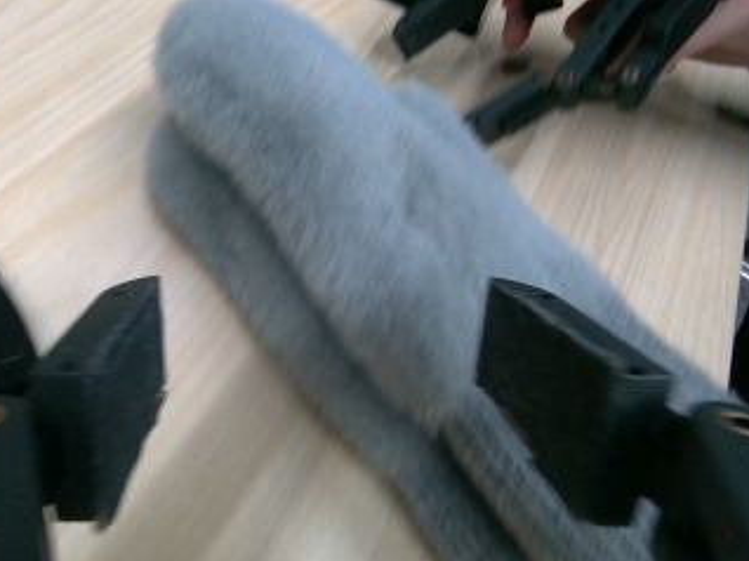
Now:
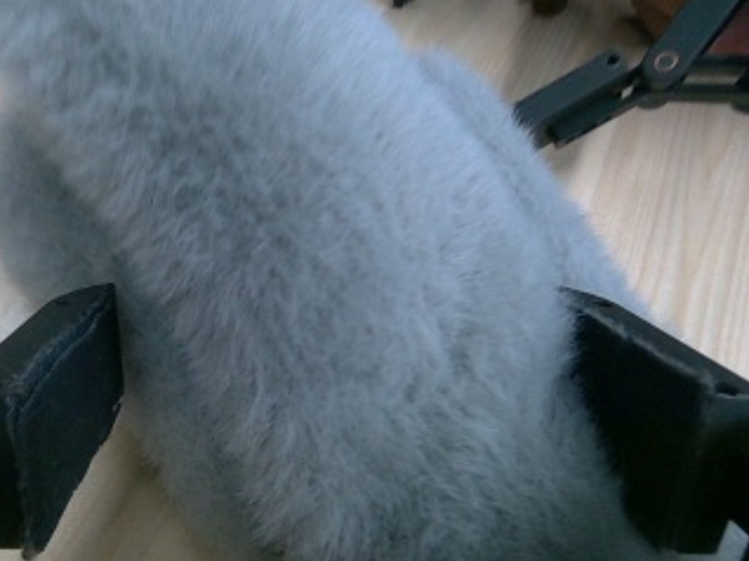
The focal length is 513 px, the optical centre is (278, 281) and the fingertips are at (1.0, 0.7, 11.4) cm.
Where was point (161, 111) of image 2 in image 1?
[255, 114]
